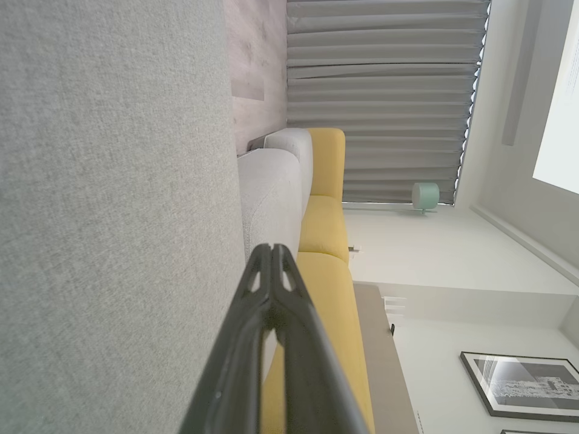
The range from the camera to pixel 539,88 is 2.7 m.
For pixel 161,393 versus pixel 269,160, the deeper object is pixel 269,160.
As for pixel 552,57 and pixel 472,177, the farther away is pixel 472,177.
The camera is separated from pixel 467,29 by 3.0 m.
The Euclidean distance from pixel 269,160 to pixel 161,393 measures 1.1 m.
